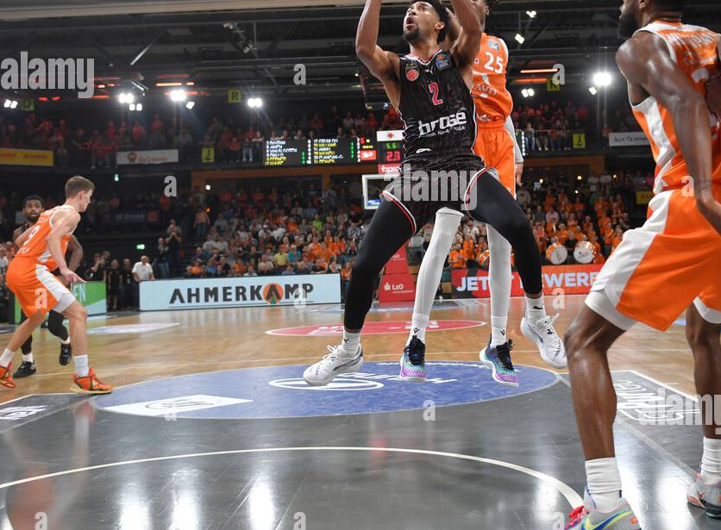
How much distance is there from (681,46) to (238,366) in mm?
5972

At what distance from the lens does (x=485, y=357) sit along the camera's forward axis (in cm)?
457

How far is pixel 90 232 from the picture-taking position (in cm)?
2761

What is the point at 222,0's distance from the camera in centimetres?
1409

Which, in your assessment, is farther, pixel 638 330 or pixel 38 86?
pixel 38 86

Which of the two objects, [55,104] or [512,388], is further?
[55,104]

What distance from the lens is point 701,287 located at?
232cm

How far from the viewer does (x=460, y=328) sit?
10787 mm

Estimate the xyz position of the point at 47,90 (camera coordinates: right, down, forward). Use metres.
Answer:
(-9.95, -5.63, 23.42)

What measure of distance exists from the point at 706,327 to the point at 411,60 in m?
2.32

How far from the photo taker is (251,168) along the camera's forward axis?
25979 millimetres

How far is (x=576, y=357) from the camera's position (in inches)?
94.8

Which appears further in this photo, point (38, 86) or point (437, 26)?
point (38, 86)

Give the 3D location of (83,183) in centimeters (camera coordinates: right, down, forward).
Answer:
(-261, -78, 697)

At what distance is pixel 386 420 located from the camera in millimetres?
4529

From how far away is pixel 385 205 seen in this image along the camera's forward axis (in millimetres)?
3960

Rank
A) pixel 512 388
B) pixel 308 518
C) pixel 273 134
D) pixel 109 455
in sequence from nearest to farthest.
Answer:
pixel 308 518, pixel 109 455, pixel 512 388, pixel 273 134

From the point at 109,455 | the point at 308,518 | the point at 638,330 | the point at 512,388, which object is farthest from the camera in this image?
the point at 638,330

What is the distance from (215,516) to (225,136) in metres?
25.0

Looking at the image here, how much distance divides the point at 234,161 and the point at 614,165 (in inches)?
588

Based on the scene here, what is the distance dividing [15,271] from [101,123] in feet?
78.6

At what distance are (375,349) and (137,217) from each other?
21.2 metres

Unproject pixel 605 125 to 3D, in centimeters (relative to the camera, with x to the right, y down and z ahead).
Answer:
(884, -502, 2449)
